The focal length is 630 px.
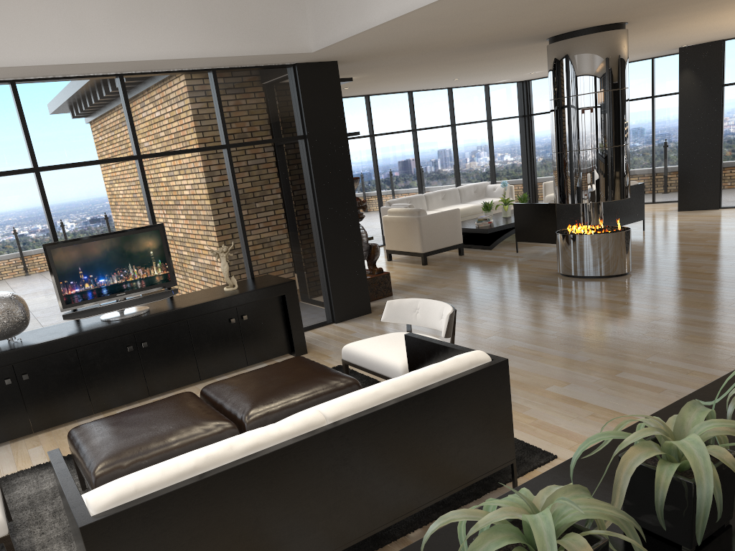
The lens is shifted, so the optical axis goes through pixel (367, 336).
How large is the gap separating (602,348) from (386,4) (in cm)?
321

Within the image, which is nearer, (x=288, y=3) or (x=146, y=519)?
(x=146, y=519)

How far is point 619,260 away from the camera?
7.37m

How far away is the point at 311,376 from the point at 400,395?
4.36 ft

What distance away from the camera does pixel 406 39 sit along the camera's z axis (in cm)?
582

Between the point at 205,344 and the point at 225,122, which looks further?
the point at 225,122

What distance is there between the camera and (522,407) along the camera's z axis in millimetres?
4349

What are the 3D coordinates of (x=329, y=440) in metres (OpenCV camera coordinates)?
(-0.16, 0.44, 2.65)

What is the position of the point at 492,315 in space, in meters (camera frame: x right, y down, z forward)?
(1.31, -0.22, 6.61)

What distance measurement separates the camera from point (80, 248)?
5.20 m

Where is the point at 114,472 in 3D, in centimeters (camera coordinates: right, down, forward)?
(-132, 71, 330)

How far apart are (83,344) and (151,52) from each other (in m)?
2.40

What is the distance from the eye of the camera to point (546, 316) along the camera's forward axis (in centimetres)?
633

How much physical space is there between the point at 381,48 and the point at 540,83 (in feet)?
27.3

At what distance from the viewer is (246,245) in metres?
6.43

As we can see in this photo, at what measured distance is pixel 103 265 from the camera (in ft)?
17.4

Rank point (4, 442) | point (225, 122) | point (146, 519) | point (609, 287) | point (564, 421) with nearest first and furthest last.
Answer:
point (146, 519)
point (564, 421)
point (4, 442)
point (225, 122)
point (609, 287)

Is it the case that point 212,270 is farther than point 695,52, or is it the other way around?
point 695,52

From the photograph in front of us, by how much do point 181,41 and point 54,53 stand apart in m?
0.99

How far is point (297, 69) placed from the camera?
6.37 metres

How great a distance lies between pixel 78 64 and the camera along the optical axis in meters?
4.87

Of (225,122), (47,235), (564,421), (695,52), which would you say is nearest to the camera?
(564,421)

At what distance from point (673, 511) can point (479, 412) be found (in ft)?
6.43
